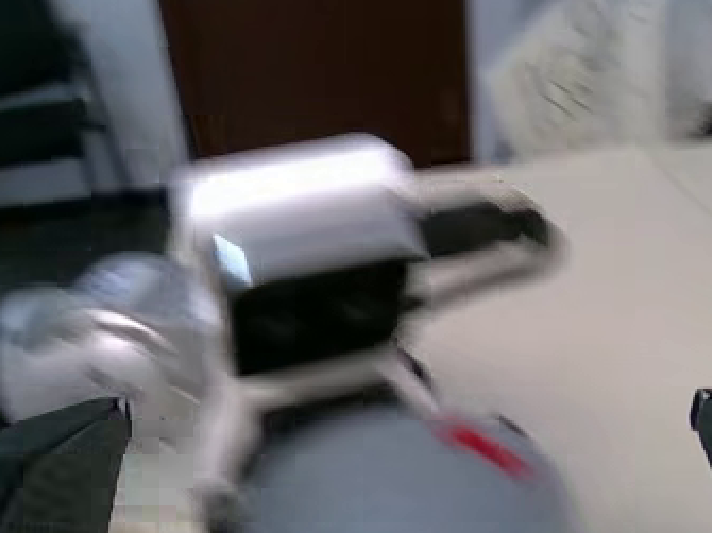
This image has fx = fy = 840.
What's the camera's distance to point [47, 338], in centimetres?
27.9

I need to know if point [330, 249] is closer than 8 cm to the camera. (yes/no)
no

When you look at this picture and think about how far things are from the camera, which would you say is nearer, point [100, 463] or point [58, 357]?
point [100, 463]

